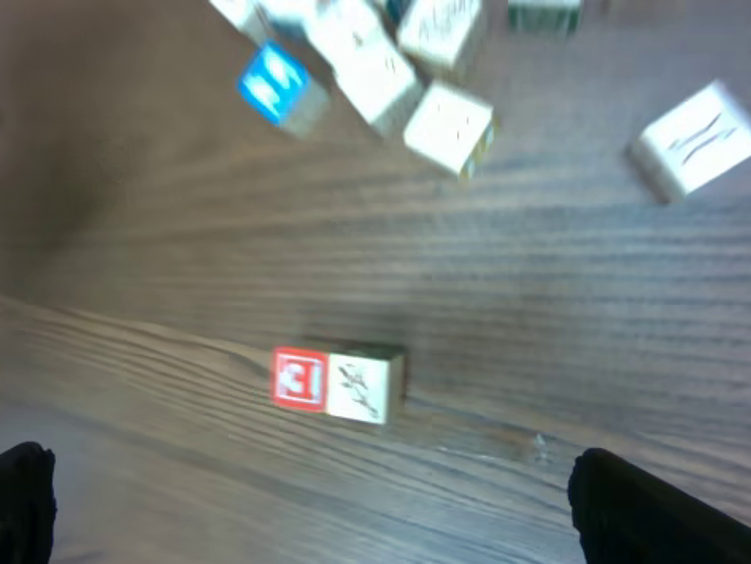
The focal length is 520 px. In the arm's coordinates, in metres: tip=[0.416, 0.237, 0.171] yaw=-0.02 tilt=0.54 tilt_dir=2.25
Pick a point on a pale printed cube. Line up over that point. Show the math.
Pale printed cube: pixel (705, 135)
Going straight down, the gripper lands at: (452, 347)
Gap right in the image ~ 0.095 m
Gap up in the image ~ 0.089 m
Image right, in the arm's axes = (cos(yaw), sin(yaw)) = (cos(-0.02), sin(-0.02)) = (1.000, -0.020)
Image up, in the arm's axes = (-sin(yaw), cos(yaw)) = (0.020, 1.000)
Move = gap right * image right + gap up * image up = 0.095 * (1.000, -0.020) + 0.089 * (0.020, 1.000) = (0.097, 0.087) m
Goal = tip + move = (0.416, 0.237) + (0.097, 0.087) = (0.513, 0.324) m
Distance to move = sqrt(0.097**2 + 0.087**2) = 0.130 m
Lined up before the move (within 0.02 m)? 0.130 >= 0.02, so no
